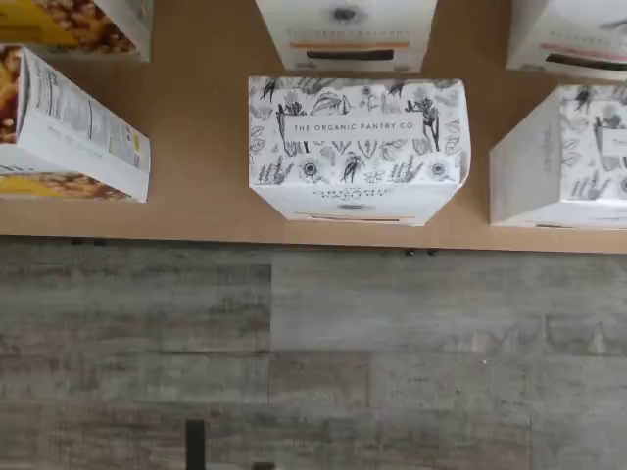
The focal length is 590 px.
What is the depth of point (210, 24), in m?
0.535
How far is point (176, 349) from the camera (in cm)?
58.5
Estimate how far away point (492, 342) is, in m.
0.564
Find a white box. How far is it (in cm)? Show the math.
Pixel: (347, 151)
Edges: (249, 149), (469, 153)
Size in the image = √((469 - 249)² + (153 - 149)²) = 220 px
Actual size ≈ 12.3 cm
Depth = focal length · actual size / size in the image = 590 · 12.3 / 220 = 33.0 cm
